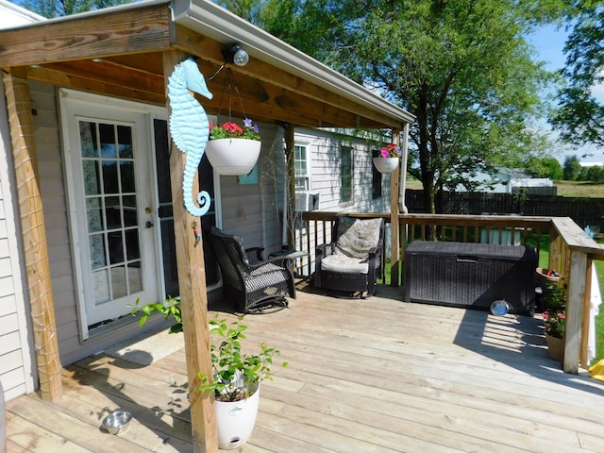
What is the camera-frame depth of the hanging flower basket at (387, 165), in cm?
475.0
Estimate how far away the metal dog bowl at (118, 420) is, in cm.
221.6
